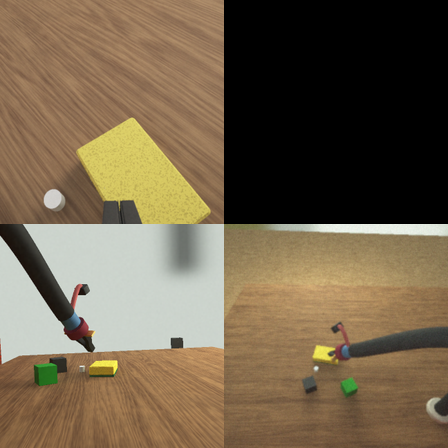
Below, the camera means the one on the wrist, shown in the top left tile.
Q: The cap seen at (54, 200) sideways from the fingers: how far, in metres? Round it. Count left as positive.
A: 0.06
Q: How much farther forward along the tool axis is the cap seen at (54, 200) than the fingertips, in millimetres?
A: 59
